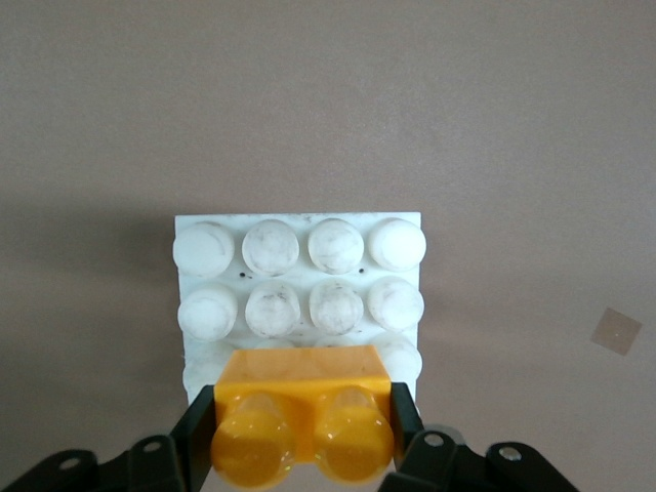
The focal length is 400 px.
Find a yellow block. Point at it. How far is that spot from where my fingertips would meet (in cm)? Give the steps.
Where the fingertips would meet: pixel (306, 400), depth ≈ 16.4 cm
Yellow block: pixel (292, 405), depth ≈ 13.7 cm
Forward = object depth - fingertip depth = 13.7 - 16.4 = -2.7 cm
Right of the fingertips ≈ -0.3 cm
Down from the fingertips ≈ -0.9 cm
Straight-line distance = √(forward² + right² + down²) = √((-2.7)² + (-0.3)² + (-0.9)²) = 2.9 cm
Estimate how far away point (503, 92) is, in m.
0.214
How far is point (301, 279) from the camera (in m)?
0.210
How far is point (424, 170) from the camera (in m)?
0.215
